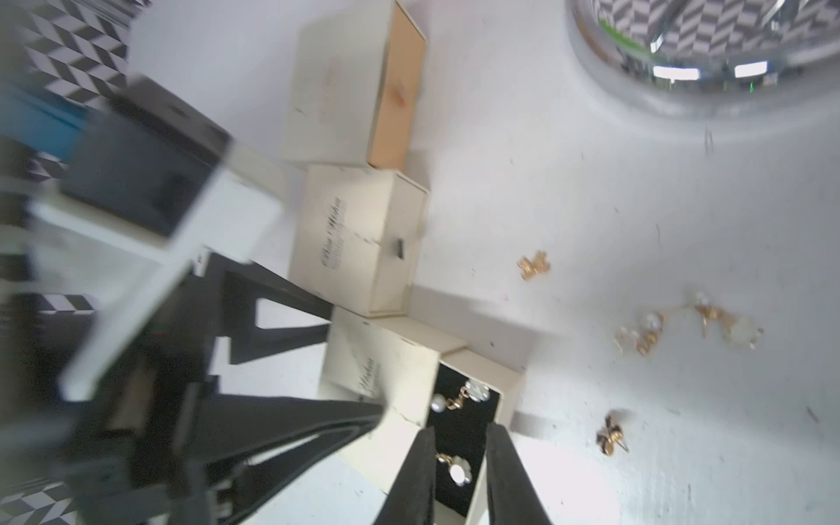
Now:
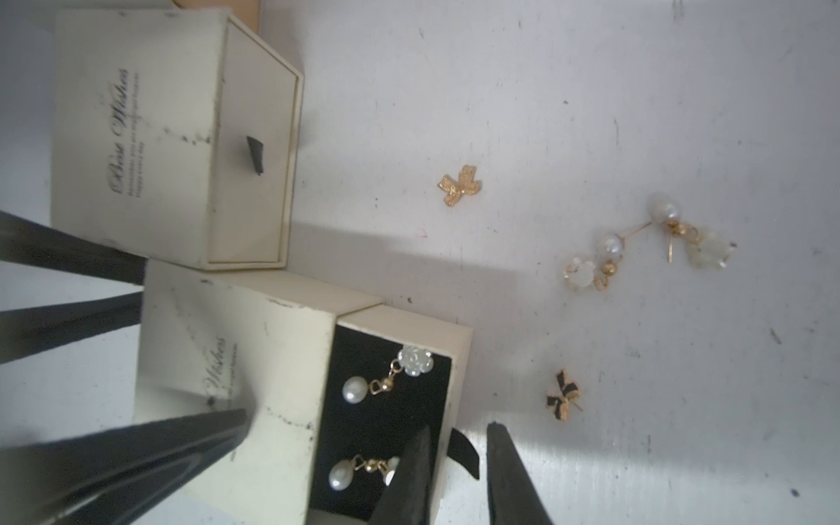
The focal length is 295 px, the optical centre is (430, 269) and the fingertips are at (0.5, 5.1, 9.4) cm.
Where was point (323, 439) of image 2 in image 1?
[423, 434]
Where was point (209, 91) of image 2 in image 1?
[382, 215]
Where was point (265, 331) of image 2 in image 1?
[397, 358]
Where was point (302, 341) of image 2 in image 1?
[418, 368]
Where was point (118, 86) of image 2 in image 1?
[334, 207]
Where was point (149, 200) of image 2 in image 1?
[342, 272]
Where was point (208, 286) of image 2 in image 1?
[367, 326]
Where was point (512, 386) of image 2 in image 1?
[568, 421]
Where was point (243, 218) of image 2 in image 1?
[387, 283]
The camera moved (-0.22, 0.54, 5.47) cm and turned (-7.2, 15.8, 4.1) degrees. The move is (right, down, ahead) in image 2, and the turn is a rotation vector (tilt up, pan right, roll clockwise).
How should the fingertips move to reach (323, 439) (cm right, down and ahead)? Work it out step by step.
In image 1: (423, 434)
Lens distortion: small
Without the rotation = (423, 434) rotated by (7.2, -15.8, -4.1) degrees = (352, 396)
Shift in y = 396 - 439 = -43 px
Pixels from centre = 396 - 269 = 127 px
Depth = (focal length * move down - pixels from centre * move ahead) / shift = (295 * 0.54 - 127 * 5.47) / (-43) = (159.3 - 694.69) / (-43) = -535.39 / (-43) = 12.5 cm
Right of the camera ~ -4.5 cm
Down from the camera ~ 6.8 cm
Offset = (right, down, depth) - fingertips = (-4.5, 6.8, 12.5) - (0.5, 5.1, 9.4) = (-5.0, 1.7, 3.1) cm
Is that point where the fingertips would close? no
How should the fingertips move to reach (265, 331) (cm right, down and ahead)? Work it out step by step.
In image 1: (397, 358)
Lens distortion: small
Without the rotation = (397, 358) rotated by (7.2, -15.8, -4.1) degrees = (318, 328)
Shift in x = 318 - 265 = 53 px
Pixels from centre = 318 - 430 = -112 px
Depth = (focal length * move right - pixels from centre * move ahead) / shift = (295 * (-0.22) - (-112) * 5.47) / 53 = (-64.9 - (-612.64)) / 53 = 547.74 / 53 = 10.3 cm
Right of the camera ~ -5.8 cm
Down from the camera ~ 2.0 cm
Offset = (right, down, depth) - fingertips = (-5.8, 2.0, 10.3) - (0.5, 5.1, 9.4) = (-6.3, -3.1, 0.9) cm
Is that point where the fingertips would close? no
